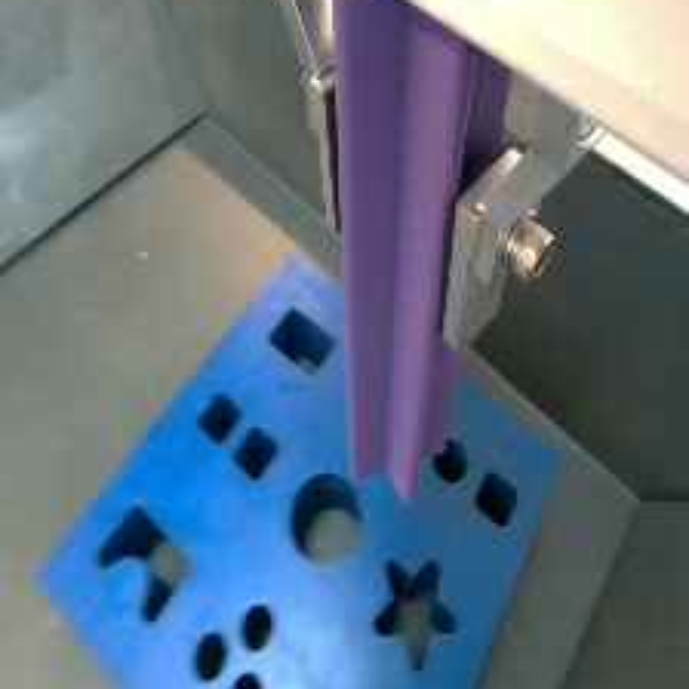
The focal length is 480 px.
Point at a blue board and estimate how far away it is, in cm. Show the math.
Position in the image: (232, 582)
Edge pixels: (150, 437), (471, 685)
Span in the image = √((471 − 150)² + (685 − 437)²) = 406 px
True span ≈ 22.5 cm
Depth = focal length × true span / span in the image = 480 × 22.5 / 406 = 26.6 cm
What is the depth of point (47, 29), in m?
0.447
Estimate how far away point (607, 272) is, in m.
0.299
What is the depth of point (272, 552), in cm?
28.1
